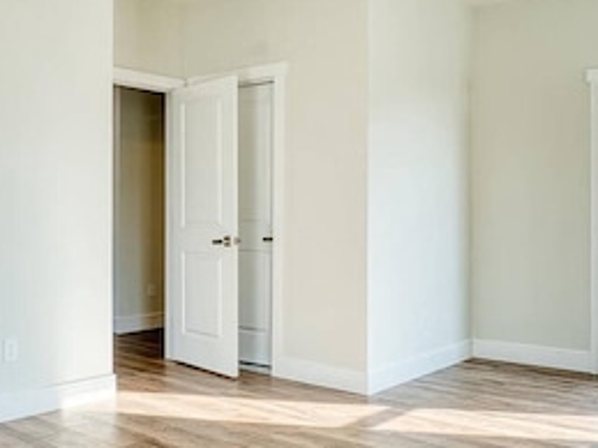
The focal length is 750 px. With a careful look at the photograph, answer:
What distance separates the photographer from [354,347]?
15.1 feet

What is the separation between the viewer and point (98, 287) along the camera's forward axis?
4215mm

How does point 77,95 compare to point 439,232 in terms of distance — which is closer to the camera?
point 77,95

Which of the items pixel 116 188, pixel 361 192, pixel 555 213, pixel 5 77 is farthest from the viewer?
pixel 116 188

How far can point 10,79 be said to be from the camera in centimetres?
373

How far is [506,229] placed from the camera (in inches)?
224

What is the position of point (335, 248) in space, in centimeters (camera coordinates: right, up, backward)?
(21, -15, -469)

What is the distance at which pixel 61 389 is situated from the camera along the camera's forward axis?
158 inches

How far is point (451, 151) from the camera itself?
5522mm

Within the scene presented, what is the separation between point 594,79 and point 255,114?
2302 millimetres

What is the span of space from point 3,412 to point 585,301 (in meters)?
3.84

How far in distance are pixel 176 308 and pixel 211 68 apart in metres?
1.74

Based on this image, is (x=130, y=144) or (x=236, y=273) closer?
(x=236, y=273)

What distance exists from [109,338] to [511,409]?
231 centimetres

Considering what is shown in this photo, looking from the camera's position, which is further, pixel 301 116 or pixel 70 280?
pixel 301 116

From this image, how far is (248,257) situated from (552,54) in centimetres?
258

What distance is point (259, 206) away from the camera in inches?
204

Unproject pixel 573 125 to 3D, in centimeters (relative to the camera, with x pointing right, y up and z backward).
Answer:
(188, 68, -540)

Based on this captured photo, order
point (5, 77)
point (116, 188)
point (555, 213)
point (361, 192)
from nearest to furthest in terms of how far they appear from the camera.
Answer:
point (5, 77) → point (361, 192) → point (555, 213) → point (116, 188)

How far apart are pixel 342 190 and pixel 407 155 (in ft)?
1.91

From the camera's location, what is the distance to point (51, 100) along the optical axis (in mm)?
3935

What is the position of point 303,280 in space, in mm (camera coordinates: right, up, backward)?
(14, -364, -4843)

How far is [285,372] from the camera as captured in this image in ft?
16.1
